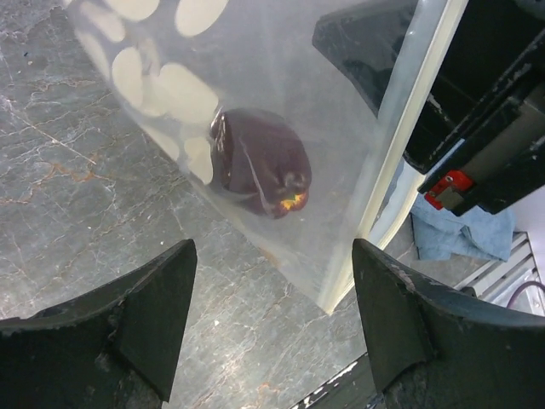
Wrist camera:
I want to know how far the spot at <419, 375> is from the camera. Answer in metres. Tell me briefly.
From the viewpoint of this photo, the spot at <419, 375> is 0.08 metres away.

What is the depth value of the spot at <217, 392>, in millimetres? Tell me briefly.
The distance between the lens and the spot at <217, 392> is 325 millimetres.

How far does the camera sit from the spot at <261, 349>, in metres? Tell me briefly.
Looking through the camera, the spot at <261, 349> is about 0.35 metres away.

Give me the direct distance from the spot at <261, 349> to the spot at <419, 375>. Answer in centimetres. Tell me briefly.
Measured in 3D, the distance from the spot at <261, 349> to the spot at <419, 375> is 30 centimetres.

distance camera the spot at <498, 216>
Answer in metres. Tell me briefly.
The depth of the spot at <498, 216> is 0.56 metres.

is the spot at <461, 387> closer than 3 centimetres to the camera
No.

